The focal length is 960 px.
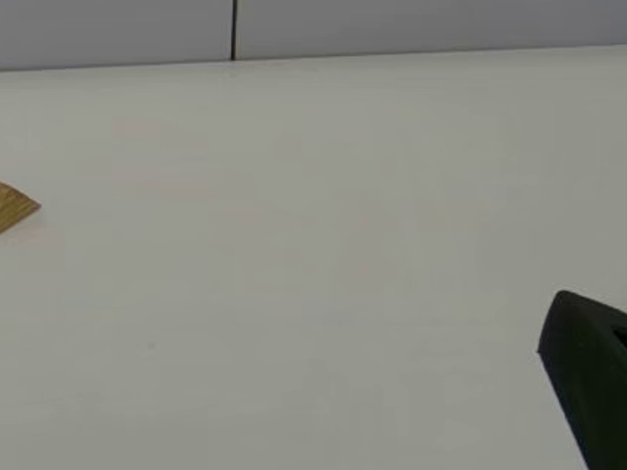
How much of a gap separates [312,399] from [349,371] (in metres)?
0.027

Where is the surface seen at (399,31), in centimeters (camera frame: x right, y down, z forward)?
(5.8, -14.7, 75.8)

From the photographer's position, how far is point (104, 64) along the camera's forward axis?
72.1 centimetres

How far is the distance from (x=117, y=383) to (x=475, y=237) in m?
0.226

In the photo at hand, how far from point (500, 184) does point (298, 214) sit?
127 mm

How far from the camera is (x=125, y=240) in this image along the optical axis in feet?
1.712

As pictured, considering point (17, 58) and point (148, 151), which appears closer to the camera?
point (148, 151)

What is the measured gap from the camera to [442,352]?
46.4 cm

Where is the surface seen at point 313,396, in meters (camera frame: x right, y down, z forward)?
(-0.001, 0.072, 0.427)

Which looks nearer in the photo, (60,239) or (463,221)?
(60,239)

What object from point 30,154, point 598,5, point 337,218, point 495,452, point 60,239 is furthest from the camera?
point 598,5

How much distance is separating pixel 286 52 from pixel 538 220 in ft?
0.856

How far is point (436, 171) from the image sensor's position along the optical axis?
61.3cm

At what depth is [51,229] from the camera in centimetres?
52.5

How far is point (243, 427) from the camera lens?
0.405 metres

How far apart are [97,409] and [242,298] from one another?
0.107 meters

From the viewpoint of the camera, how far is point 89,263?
1.638ft

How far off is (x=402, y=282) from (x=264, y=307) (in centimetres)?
7.6

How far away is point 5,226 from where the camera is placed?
1.715ft

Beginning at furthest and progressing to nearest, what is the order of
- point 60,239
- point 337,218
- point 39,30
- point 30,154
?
point 39,30
point 30,154
point 337,218
point 60,239

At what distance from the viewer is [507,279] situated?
1.707 ft

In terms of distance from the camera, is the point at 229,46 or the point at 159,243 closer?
the point at 159,243

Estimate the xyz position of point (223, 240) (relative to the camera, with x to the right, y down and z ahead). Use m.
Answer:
(-0.051, 0.003, 0.529)
